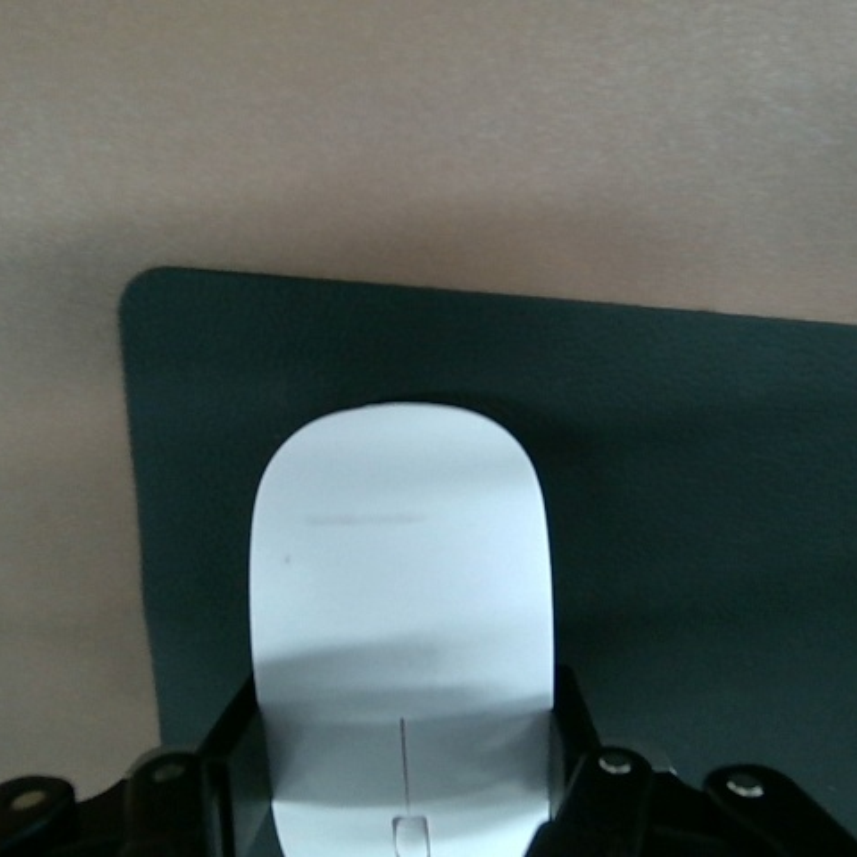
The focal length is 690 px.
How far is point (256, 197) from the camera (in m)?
0.136
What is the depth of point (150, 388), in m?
0.150
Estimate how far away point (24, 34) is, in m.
0.128
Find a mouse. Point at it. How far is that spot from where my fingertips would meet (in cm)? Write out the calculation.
Where the fingertips would meet: at (413, 697), depth ≈ 16.4 cm
Mouse: at (402, 616), depth ≈ 13.4 cm
Ahead = object depth − fingertip depth = 13.4 − 16.4 = -3.0 cm
Right of the fingertips ≈ 0.0 cm
Down from the fingertips ≈ -2.7 cm
Total distance = √(ahead² + right² + down²) = √((-3.0)² + 0.0² + (-2.7)²) = 4.0 cm
